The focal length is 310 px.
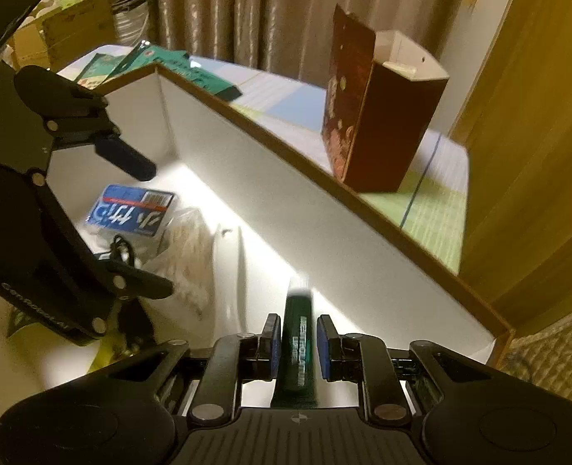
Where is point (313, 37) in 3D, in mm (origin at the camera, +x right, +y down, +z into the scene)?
(98, -769, 1056)

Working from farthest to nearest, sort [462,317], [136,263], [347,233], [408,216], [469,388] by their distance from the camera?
[408,216] > [136,263] > [347,233] > [462,317] > [469,388]

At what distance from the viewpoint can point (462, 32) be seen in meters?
0.531

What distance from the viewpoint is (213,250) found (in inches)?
10.40

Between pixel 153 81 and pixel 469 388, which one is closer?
pixel 469 388

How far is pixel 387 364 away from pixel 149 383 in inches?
2.37

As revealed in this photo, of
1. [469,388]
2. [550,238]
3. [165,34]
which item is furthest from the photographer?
[165,34]

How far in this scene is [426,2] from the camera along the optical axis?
2.355 ft

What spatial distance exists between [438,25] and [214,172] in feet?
3.271

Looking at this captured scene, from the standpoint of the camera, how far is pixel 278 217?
0.228m

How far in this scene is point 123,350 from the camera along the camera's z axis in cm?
18.6

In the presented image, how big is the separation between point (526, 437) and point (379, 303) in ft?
0.501

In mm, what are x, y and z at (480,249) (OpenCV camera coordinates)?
(371, 29, 516)

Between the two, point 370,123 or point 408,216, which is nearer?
point 370,123

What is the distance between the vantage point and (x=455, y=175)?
0.354 metres

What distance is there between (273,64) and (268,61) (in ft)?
0.082

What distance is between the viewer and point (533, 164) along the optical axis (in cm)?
34.1

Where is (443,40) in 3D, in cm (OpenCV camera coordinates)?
(52.7, -67.1, 82.4)

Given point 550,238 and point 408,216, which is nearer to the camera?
point 408,216

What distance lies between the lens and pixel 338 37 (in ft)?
0.799

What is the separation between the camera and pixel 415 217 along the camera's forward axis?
1.013ft

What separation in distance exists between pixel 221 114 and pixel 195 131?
58 mm

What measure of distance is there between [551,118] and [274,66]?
3.780 ft
